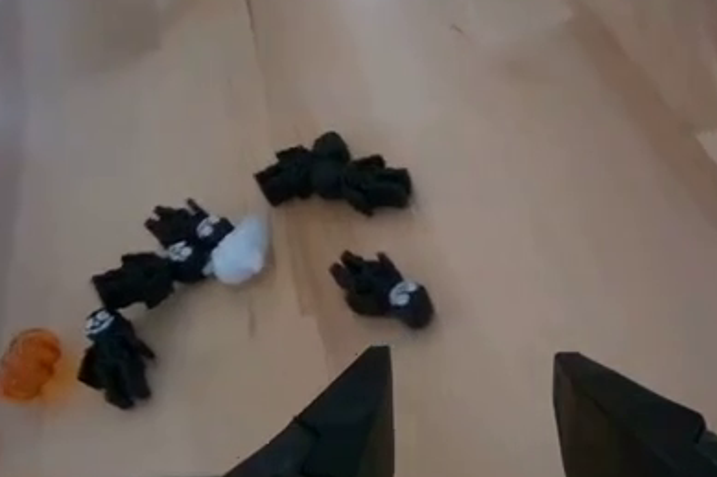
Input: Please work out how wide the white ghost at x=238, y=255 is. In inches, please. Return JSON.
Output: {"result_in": 0.6}
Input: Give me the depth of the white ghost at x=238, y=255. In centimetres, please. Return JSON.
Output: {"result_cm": 19.2}
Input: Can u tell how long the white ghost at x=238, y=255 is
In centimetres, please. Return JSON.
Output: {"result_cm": 2.3}
